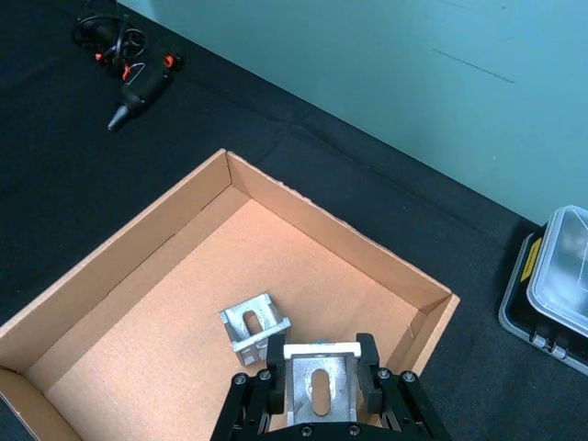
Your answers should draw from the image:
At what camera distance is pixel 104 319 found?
0.801 feet

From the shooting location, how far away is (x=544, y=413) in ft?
0.74

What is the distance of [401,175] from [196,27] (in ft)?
2.45

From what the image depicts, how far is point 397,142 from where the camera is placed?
696 mm

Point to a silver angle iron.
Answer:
(320, 390)

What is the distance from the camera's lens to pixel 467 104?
550mm

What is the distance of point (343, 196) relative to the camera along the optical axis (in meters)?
0.31

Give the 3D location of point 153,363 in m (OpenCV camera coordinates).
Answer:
(-0.089, 0.091, 0.230)

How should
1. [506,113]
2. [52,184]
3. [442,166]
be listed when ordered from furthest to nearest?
[442,166]
[506,113]
[52,184]

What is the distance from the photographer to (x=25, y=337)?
8.34 inches

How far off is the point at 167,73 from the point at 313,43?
0.37 meters

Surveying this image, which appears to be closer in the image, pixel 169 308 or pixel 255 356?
pixel 255 356

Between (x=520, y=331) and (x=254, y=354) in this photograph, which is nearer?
(x=254, y=354)

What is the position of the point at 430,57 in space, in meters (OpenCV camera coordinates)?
(0.205, -0.246, 0.537)

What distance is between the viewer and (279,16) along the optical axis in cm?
66.7

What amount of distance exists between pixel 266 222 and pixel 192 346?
10.8 cm

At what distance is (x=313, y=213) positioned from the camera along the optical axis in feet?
0.86
